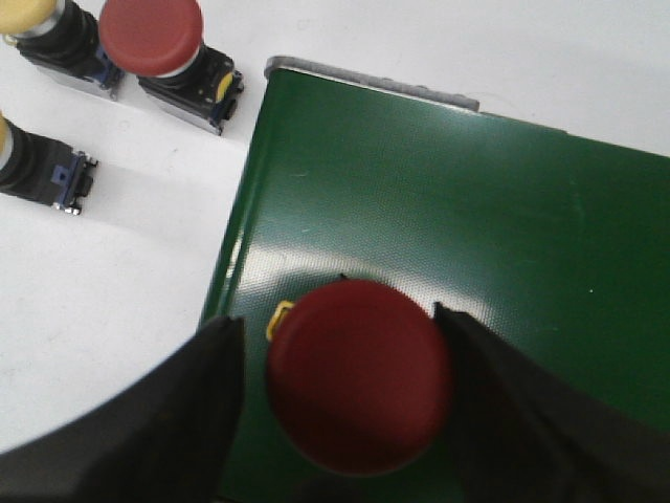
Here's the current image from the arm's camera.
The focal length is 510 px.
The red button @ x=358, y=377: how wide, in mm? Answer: ~39 millimetres.
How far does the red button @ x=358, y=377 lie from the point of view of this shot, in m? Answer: ~0.105 metres.
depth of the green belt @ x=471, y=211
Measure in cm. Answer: ~18.5 centimetres.
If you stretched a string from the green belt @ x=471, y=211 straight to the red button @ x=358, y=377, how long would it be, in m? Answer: ~0.098 metres.
